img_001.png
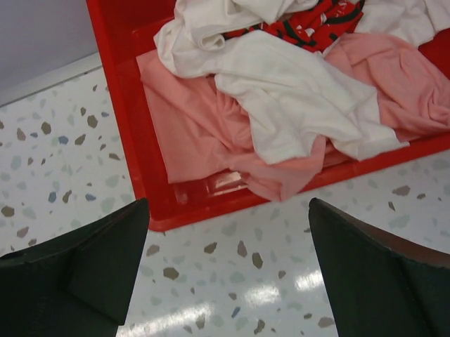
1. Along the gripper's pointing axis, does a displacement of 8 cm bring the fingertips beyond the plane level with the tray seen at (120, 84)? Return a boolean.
false
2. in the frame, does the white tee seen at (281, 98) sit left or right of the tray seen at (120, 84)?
right
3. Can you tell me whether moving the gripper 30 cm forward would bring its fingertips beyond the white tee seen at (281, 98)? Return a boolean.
true
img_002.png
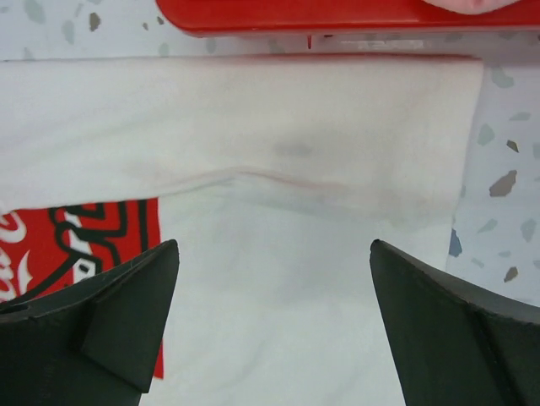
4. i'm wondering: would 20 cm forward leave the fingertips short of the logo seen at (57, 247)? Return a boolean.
false
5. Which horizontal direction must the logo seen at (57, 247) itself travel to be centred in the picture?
right
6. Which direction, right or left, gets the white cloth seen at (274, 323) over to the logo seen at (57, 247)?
left
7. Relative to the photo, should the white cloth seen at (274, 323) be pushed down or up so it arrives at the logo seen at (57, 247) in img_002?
up
